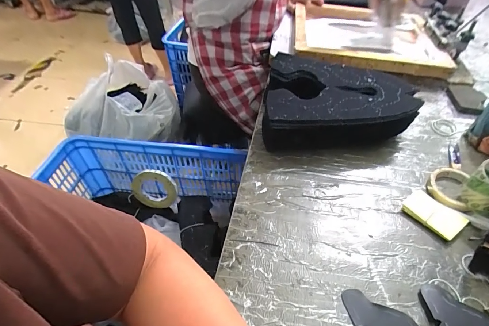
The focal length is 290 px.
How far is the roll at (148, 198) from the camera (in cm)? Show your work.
Edges: (131, 189), (177, 189)
Physical size: about 14.9 cm
Size in pixels = 177 - 131 = 46 px
Depth = focal length * physical size / size in pixels = 290 * 14.9 / 46 = 93.9 cm
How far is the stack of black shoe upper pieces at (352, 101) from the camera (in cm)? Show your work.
Edges: (264, 93), (413, 120)
Physical size: about 32.4 cm
Size in pixels = sqrt((413 - 264)^2 + (120 - 93)^2) = 151 px
Depth = focal length * physical size / size in pixels = 290 * 32.4 / 151 = 62.2 cm
